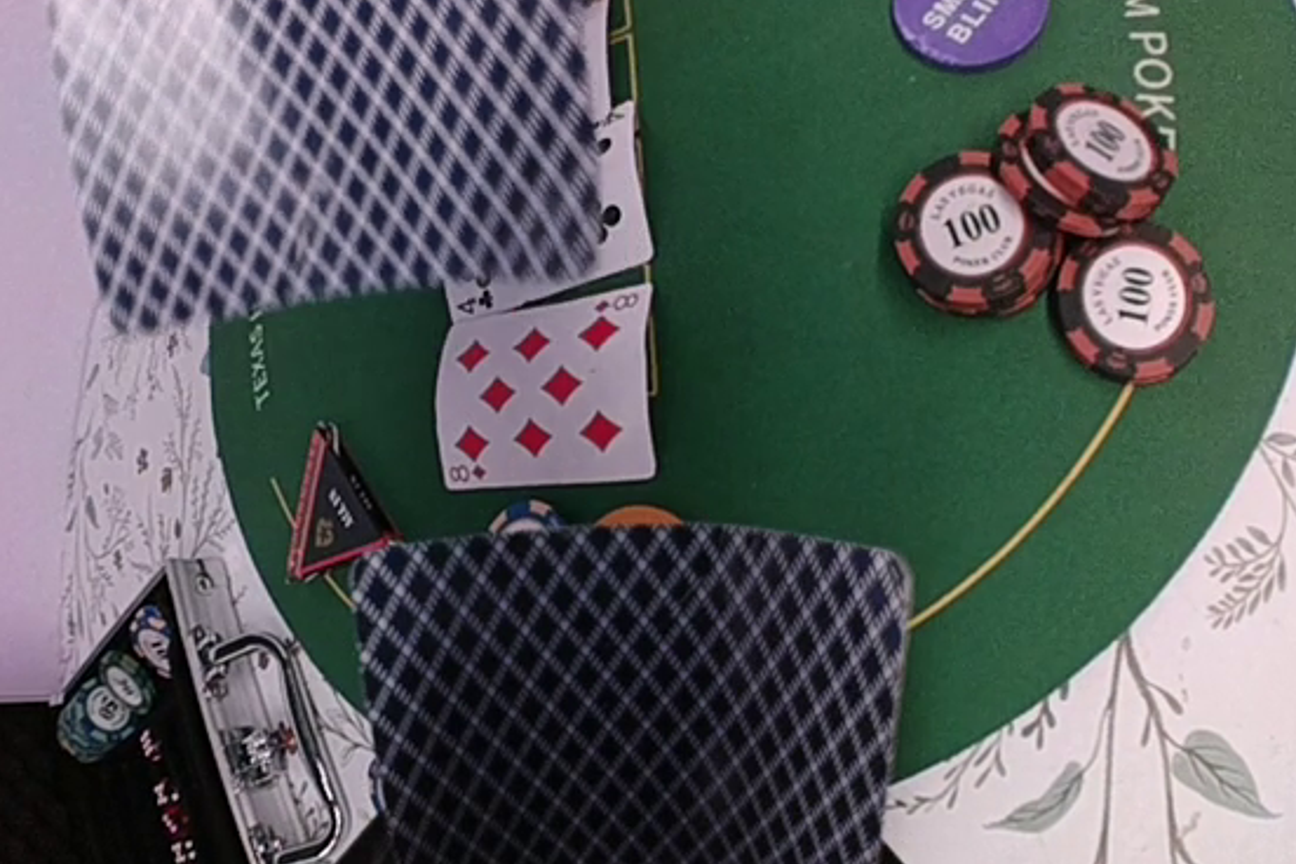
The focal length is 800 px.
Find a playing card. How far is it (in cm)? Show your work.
Position in the image: (538, 386)
Edge pixels: (541, 309), (551, 485)
Span in the image = √((551 − 541)² + (485 − 309)²) = 176 px
True span ≈ 5.8 cm
Distance from the camera = focal length × true span ÷ span in the image = 800 × 5.8 ÷ 176 = 26.4 cm
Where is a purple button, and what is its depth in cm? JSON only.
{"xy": [970, 10], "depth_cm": 18.9}
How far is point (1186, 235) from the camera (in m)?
0.160
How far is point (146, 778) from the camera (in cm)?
36.6
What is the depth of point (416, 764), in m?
0.077
